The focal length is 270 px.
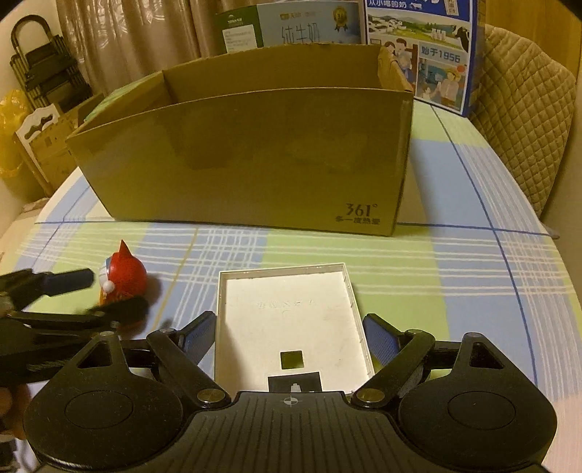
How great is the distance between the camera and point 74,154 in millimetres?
215

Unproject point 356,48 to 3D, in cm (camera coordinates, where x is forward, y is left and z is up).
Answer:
(25.9, -8.1, 25.1)

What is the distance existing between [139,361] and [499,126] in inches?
28.42

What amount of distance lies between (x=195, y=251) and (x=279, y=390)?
165 mm

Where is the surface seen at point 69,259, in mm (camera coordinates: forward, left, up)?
(263, 284, -10)

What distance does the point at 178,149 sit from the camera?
0.628 feet

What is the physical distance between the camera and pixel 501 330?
152mm

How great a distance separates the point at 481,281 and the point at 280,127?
19.4cm

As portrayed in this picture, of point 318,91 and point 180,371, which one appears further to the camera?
point 318,91

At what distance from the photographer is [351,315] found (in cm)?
14.5

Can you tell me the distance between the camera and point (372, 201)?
19.9 centimetres

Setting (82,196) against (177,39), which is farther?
(177,39)

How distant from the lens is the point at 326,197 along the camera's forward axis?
205 millimetres

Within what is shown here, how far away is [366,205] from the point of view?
203 mm

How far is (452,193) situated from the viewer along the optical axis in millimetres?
253

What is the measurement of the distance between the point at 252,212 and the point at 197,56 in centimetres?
141.3

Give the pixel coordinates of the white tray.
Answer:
(291, 313)

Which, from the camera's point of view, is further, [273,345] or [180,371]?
[273,345]
